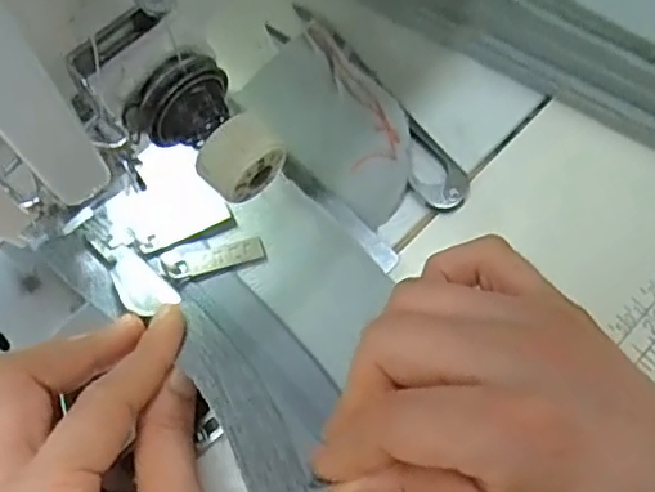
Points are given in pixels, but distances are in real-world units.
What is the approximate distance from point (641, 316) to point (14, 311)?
24.5cm

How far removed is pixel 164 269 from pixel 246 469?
0.286 feet

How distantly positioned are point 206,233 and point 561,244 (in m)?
0.144

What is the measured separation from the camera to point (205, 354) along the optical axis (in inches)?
9.72

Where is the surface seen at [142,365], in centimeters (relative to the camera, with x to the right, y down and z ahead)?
(-6.0, 3.9, 23.4)

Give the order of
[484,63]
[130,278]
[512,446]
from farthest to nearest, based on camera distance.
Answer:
[484,63], [130,278], [512,446]

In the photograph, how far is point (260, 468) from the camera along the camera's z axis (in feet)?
0.760

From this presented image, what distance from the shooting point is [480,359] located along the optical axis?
0.210 meters

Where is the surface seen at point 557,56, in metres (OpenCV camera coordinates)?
(0.092, -0.076, 0.286)

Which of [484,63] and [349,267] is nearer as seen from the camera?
[349,267]

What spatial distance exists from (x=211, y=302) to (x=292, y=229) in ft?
0.139

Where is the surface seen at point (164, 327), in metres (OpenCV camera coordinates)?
(-0.056, 0.028, 0.248)

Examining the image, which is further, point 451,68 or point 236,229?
point 451,68

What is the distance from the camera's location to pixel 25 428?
21.9 cm

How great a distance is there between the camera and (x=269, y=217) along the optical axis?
286 mm

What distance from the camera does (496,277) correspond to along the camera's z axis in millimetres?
244

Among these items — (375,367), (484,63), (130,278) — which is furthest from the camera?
(484,63)

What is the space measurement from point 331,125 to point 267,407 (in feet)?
0.383

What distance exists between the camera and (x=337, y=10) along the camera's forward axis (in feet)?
1.059

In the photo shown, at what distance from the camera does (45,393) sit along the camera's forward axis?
0.228 m

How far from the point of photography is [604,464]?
19.4cm

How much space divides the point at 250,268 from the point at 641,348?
0.504 ft

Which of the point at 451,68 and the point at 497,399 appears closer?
the point at 497,399
